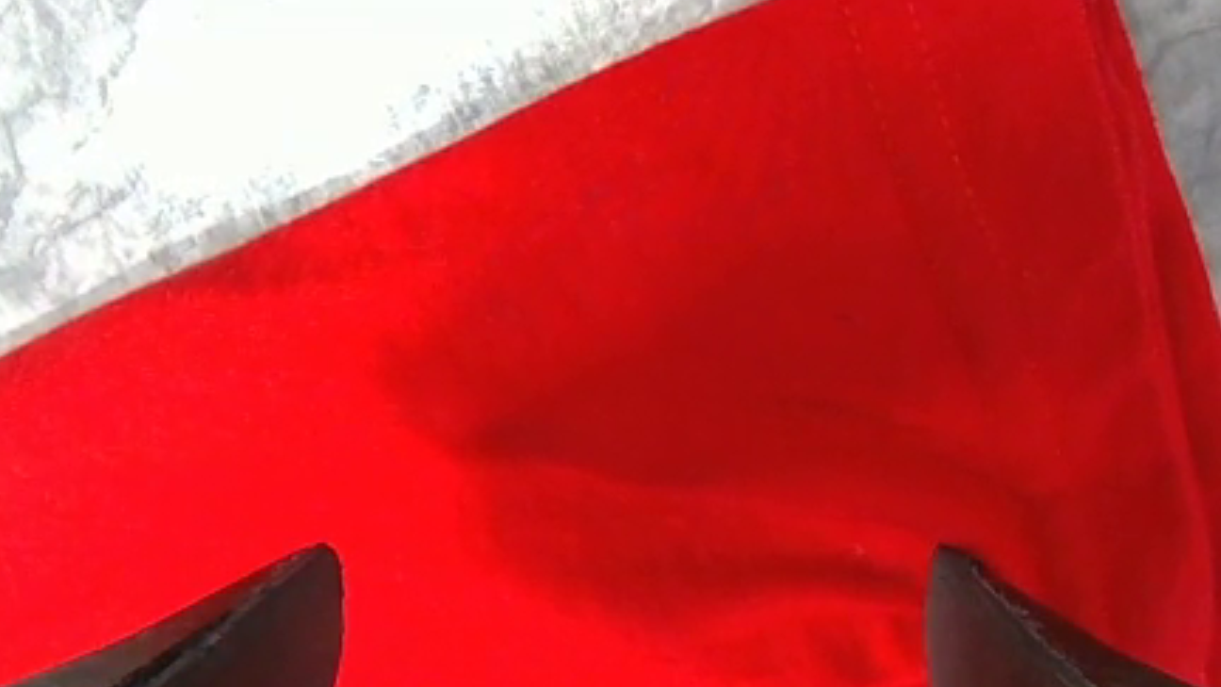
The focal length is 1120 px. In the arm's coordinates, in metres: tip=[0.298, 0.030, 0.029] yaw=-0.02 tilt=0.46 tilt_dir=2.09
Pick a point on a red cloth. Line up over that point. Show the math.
Red cloth: pixel (634, 391)
Where the gripper would land: (657, 520)
Offset right in the picture ≈ -0.002 m
Offset up in the picture ≈ 0.021 m
Picture right, in the arm's axes = (cos(yaw), sin(yaw)) = (cos(-0.02), sin(-0.02)) = (1.000, -0.020)
Picture up, in the arm's axes = (-sin(yaw), cos(yaw)) = (0.020, 1.000)
Move = offset right · picture right + offset up · picture up = -0.002 · (1.000, -0.020) + 0.021 · (0.020, 1.000) = (-0.002, 0.021) m
New position = tip + move = (0.298, 0.030) + (-0.002, 0.021) = (0.296, 0.051) m
Distance to move = √((-0.002)² + 0.021²) = 0.021 m
Already lined up (within 0.02 m)? 0.021 ≥ 0.02, so no
